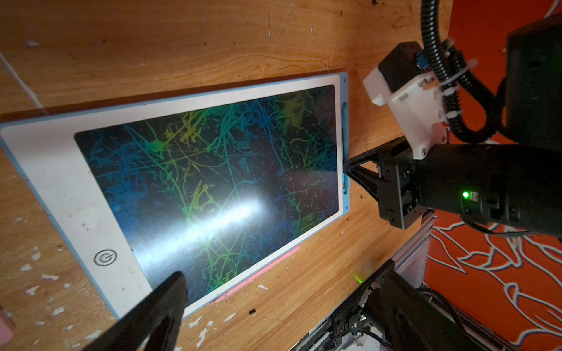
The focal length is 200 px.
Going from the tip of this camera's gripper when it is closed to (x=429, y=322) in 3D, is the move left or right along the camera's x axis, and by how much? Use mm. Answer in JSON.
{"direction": "right", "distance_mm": 48}

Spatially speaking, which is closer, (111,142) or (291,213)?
(111,142)

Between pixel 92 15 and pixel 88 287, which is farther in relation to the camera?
pixel 88 287

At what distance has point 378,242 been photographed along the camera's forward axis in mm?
402

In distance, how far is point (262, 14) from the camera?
0.563ft

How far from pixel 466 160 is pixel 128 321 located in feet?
0.79

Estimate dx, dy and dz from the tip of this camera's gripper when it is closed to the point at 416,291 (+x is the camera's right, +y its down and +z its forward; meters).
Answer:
(0.053, -0.005, -0.017)

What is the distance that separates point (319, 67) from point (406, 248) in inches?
19.14

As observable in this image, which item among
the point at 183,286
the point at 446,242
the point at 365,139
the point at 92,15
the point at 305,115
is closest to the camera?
the point at 183,286

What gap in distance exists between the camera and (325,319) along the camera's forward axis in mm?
358

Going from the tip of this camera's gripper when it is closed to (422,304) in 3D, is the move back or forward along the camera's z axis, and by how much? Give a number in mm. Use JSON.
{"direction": "back", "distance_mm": 24}

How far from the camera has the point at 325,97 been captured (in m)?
0.23

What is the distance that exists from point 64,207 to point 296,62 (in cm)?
21.5

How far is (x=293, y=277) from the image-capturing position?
27.9 centimetres

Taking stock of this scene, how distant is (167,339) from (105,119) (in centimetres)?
12.9

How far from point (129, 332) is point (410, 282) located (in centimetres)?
71.4

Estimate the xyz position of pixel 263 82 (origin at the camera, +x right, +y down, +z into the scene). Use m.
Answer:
(-0.019, -0.078, 0.188)

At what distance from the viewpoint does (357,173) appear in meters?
0.28

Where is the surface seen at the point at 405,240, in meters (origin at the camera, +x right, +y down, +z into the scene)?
(0.297, 0.160, 0.479)

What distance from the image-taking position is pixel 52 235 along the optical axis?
5.14 inches

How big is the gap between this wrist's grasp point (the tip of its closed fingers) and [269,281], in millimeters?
182

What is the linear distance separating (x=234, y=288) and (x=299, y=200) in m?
0.12

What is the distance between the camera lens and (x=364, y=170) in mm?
271

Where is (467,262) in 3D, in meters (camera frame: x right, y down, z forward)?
(0.495, 0.233, 0.527)

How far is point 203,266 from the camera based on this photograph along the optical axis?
0.19 m

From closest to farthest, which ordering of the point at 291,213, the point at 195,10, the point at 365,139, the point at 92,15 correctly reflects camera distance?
the point at 92,15 < the point at 195,10 < the point at 291,213 < the point at 365,139
